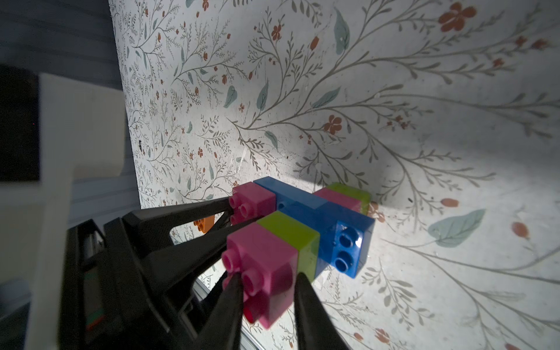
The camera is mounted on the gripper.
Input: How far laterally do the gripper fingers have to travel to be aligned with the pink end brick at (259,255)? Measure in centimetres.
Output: 0.6 cm left.
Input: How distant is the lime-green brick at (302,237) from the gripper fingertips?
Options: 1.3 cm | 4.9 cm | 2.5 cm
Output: 2.5 cm
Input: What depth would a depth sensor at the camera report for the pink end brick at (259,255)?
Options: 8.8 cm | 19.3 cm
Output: 8.8 cm
